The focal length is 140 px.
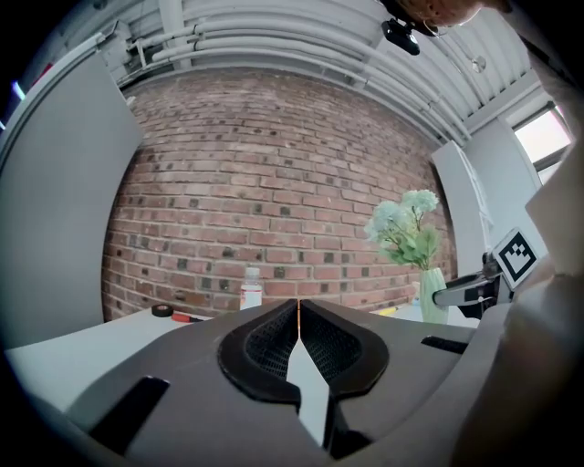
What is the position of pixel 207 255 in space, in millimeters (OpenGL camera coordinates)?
(-308, -77, -434)

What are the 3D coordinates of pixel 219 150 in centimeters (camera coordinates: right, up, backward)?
(-33.7, 37.3, -51.4)

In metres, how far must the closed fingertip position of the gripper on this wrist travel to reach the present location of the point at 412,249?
0.237

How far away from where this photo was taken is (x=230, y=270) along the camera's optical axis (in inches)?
17.44

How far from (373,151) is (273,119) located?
0.620m

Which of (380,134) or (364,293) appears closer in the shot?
(364,293)

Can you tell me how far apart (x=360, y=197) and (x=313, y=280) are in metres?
0.445

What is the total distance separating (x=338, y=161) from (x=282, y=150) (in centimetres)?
27.9

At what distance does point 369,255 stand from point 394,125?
126.4 cm

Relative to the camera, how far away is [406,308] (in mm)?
452

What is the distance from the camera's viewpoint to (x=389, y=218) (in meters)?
0.238

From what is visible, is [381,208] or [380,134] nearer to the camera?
[381,208]

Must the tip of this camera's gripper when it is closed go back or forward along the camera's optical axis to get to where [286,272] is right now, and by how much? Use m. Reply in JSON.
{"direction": "forward", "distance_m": 0.372}

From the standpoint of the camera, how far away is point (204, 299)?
40.3cm

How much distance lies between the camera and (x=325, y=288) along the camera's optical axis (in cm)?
50.0

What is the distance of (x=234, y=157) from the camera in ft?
1.714

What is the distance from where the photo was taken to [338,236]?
1.816ft

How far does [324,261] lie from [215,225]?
0.426m

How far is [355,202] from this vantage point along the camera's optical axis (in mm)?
603

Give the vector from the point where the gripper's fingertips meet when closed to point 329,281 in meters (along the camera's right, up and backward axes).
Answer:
(0.124, -0.130, -0.399)

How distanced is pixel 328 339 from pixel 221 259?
46.5cm

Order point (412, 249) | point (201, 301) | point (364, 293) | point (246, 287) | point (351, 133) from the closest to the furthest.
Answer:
point (412, 249) < point (246, 287) < point (201, 301) < point (364, 293) < point (351, 133)

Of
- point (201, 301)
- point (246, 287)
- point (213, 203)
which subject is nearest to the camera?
point (246, 287)

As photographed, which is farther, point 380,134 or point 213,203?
point 380,134

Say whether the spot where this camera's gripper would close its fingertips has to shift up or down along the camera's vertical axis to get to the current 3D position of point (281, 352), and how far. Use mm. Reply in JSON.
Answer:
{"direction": "down", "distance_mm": 28}

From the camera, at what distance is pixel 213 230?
1.490 ft

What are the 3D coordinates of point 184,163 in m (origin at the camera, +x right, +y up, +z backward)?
(-0.482, 0.307, -0.470)
